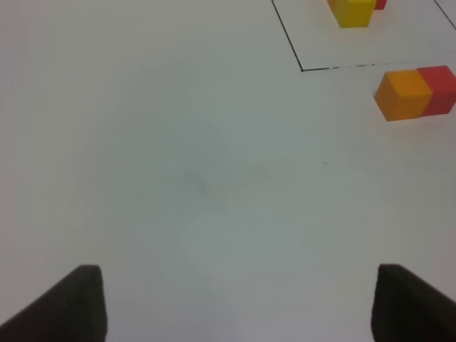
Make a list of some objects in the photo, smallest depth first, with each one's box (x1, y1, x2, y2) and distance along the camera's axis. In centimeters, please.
orange cube: [375, 70, 432, 121], 46.1 cm
red cube: [418, 66, 456, 116], 47.3 cm

